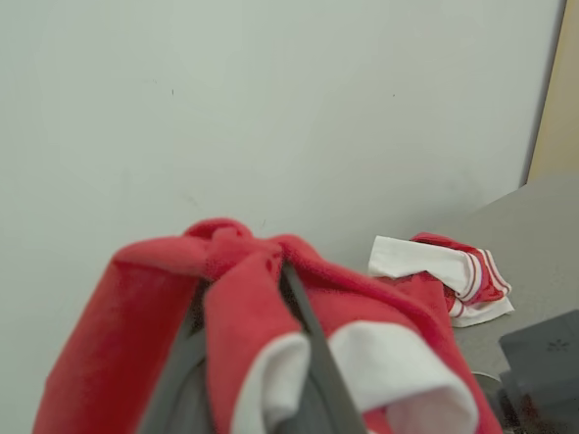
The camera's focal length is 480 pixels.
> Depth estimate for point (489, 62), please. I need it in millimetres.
It's 1297 mm away.
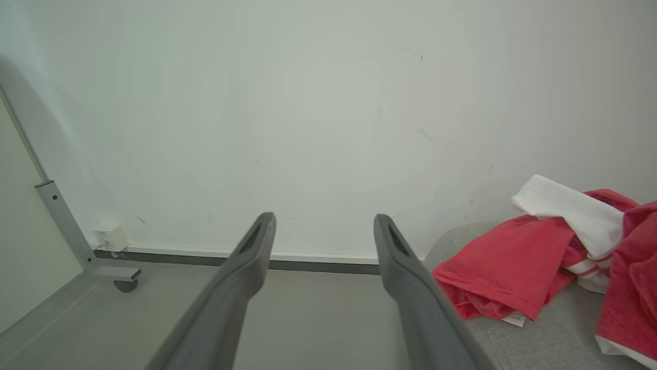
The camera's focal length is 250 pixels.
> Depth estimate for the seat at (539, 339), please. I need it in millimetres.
It's 226 mm away.
